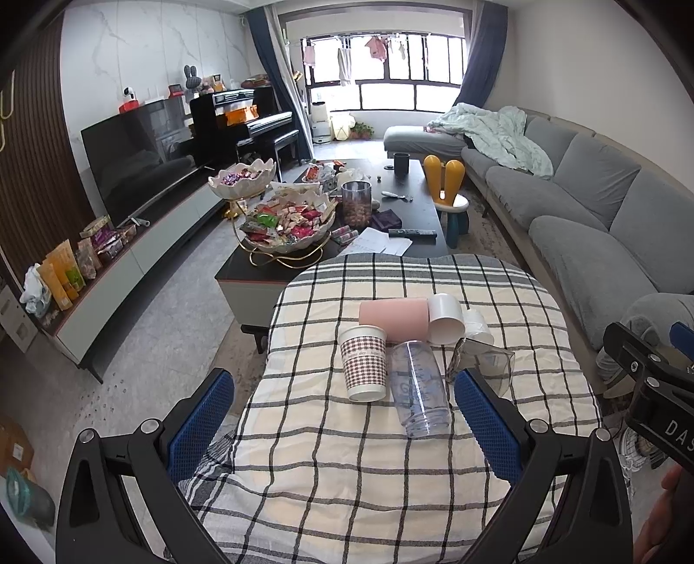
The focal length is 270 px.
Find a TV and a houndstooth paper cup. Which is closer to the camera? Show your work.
TV: at (143, 161), depth ≈ 136.8 cm
Houndstooth paper cup: at (363, 363), depth ≈ 34.5 cm
Comparison: 34.5 < 136.8
Closer: houndstooth paper cup
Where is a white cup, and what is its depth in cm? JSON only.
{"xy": [447, 319], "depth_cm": 38.2}
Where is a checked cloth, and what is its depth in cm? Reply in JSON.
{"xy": [391, 469], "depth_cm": 28.4}
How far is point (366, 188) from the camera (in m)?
0.845
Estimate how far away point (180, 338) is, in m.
1.124
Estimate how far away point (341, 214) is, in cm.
94.6
